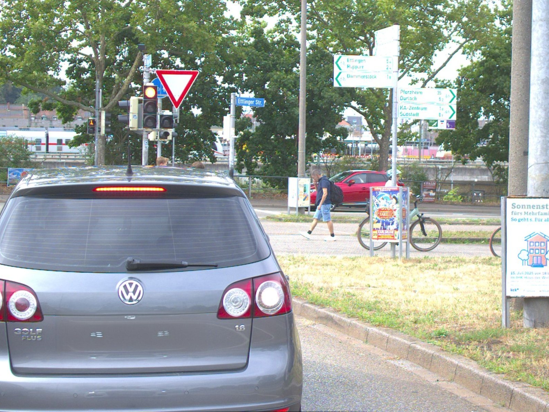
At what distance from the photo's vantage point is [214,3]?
142 feet

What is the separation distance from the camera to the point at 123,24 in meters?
41.9

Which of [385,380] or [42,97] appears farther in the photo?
[42,97]

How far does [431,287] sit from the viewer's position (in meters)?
14.5

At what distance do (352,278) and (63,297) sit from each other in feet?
33.4

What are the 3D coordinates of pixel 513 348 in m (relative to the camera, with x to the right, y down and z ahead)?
(1.88, 1.11, 9.24)

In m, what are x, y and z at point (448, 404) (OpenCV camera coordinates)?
(1.17, 1.33, 7.92)

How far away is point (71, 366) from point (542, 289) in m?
5.84

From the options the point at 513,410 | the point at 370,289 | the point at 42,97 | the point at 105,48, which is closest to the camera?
the point at 513,410

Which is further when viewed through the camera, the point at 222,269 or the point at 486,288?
the point at 486,288

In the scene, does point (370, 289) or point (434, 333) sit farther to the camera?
point (370, 289)

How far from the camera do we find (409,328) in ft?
34.6

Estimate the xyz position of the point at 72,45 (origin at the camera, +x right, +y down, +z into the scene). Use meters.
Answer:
(-7.51, -5.92, 43.65)

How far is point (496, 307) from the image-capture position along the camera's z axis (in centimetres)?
1219

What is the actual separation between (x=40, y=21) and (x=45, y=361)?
38760 millimetres

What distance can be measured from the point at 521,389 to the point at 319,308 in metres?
4.71

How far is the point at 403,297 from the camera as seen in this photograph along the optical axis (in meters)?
12.9

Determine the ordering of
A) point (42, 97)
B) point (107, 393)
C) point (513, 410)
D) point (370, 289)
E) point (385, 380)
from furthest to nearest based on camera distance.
point (42, 97) > point (370, 289) > point (385, 380) > point (513, 410) > point (107, 393)

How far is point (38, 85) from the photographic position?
145 ft

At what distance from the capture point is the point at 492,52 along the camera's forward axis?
49493 mm

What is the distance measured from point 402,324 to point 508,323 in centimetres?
94

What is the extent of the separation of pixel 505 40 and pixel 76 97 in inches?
695

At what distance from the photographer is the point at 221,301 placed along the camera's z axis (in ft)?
17.8
